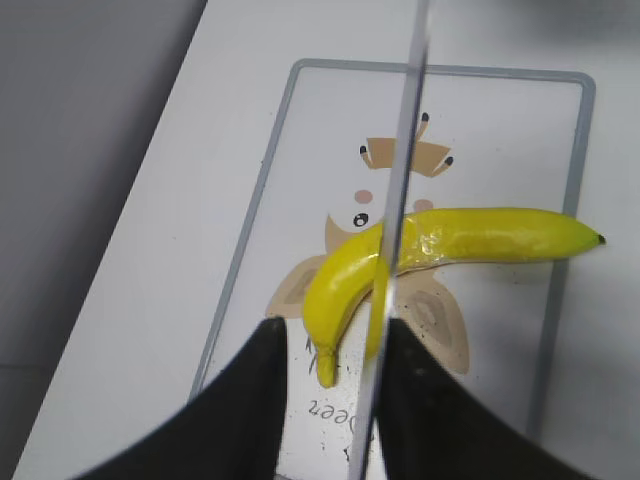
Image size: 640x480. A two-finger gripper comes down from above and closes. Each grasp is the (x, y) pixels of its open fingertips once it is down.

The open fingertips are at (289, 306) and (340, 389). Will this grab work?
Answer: No

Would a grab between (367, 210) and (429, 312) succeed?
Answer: Yes

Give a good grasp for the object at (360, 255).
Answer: [[393, 214], [437, 291]]

